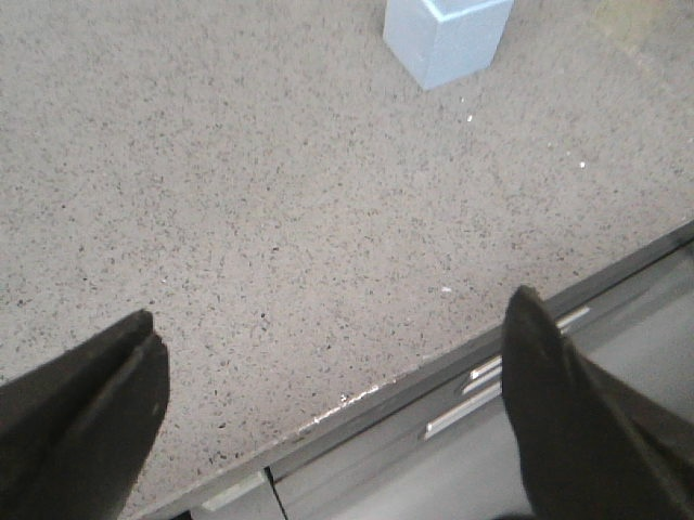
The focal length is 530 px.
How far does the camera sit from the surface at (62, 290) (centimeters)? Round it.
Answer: 29 cm
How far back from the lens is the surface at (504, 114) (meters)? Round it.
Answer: 0.38 m
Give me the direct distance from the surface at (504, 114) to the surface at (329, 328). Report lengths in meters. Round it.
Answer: 0.20 m
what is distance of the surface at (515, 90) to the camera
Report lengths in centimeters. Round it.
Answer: 39 cm
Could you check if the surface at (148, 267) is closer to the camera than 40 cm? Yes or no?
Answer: Yes
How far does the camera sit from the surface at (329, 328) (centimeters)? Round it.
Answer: 29 cm
